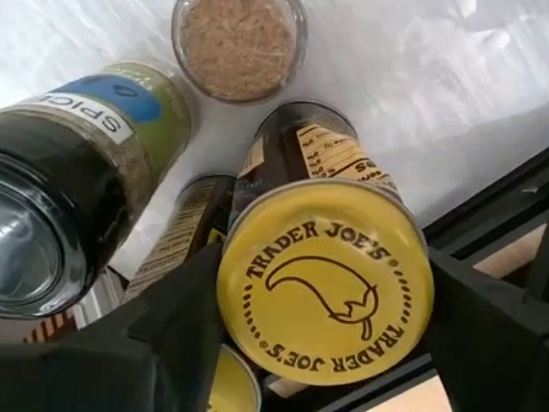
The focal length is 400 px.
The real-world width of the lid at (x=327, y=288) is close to 0.05 m.
